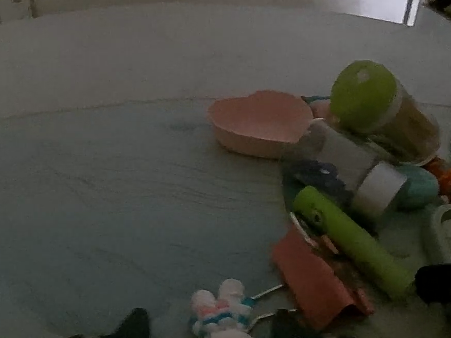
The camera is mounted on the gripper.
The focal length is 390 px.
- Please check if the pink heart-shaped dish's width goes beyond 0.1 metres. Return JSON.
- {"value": false}
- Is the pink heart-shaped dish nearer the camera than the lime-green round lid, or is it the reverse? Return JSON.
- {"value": "lime-green round lid"}
